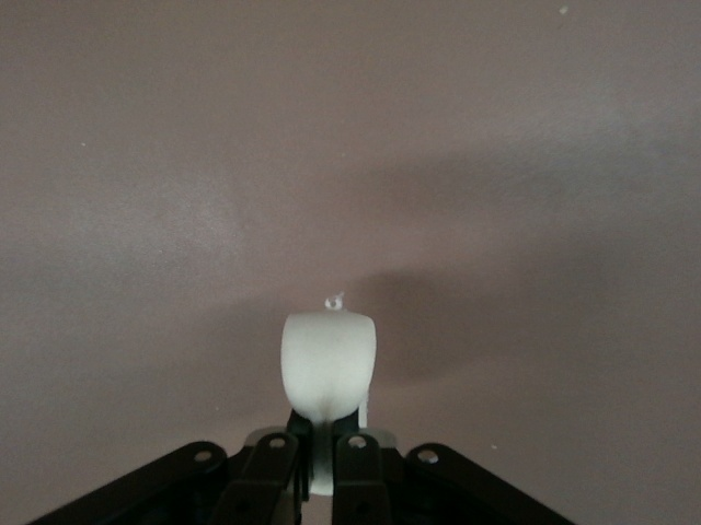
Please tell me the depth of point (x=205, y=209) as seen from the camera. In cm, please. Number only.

23.0

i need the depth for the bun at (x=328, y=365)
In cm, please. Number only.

13.9

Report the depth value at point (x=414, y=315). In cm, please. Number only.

23.8

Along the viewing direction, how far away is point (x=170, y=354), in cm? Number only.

24.1

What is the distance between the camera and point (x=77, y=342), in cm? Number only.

24.0

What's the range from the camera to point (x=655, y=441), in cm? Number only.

24.9

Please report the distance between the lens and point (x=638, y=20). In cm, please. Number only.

21.9

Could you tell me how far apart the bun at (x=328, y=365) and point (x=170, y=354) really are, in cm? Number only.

14.1

